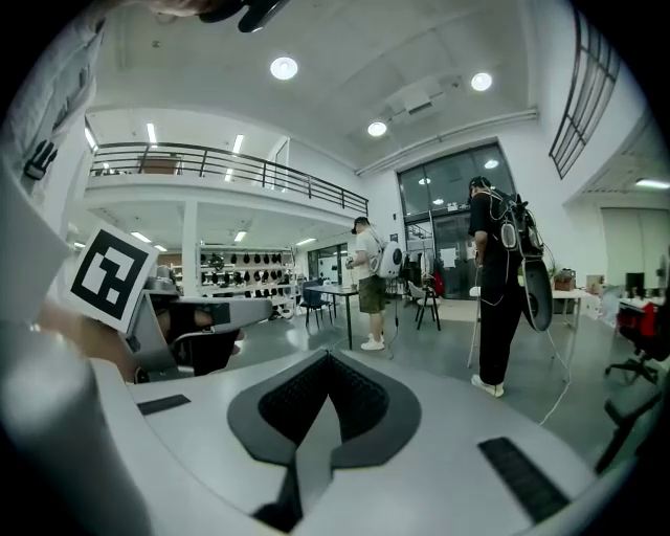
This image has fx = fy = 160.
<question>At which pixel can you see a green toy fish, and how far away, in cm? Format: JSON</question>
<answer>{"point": null, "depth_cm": null}</answer>
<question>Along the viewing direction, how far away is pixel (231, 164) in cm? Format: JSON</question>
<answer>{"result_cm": 290}</answer>
